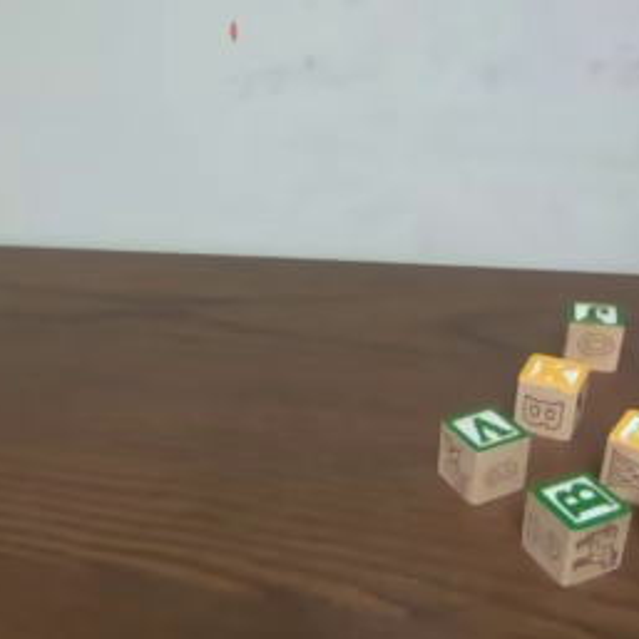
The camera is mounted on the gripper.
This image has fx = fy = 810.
[request] Let me know whether the wooden block near <483, 458> exceeds 90 mm in width. Reply YES or NO.
[reply] NO
[request] What's the z-distance of the wooden block near <483, 458> from the camera (mm)? No need to be exact.
[reply] 360 mm
